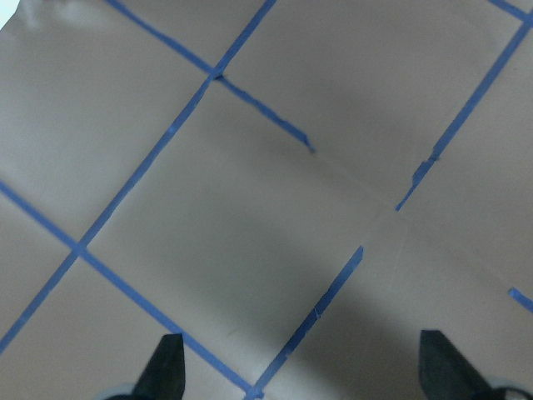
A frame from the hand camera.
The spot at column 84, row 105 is 0.0 cm above the work surface.
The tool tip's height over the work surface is 24.1 cm.
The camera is 40.6 cm above the work surface.
